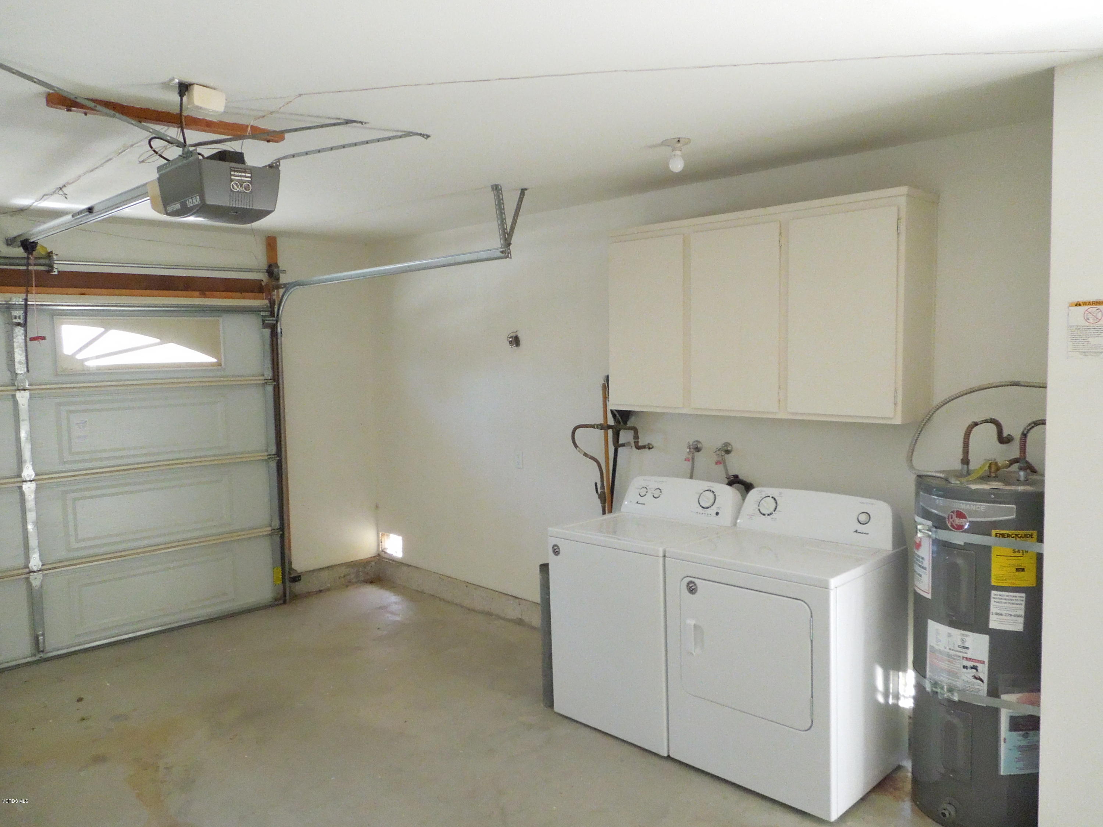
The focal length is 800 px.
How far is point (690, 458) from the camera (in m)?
4.222
